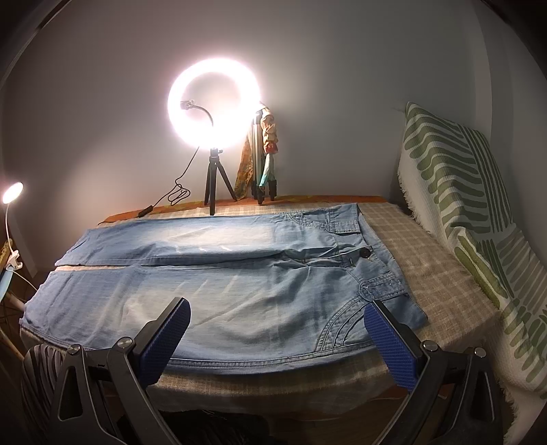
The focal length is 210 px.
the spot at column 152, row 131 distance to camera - 52.4 cm.
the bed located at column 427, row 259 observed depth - 39.6 cm.
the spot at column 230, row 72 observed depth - 44.1 cm.
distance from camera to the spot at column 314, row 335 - 22.9 cm.
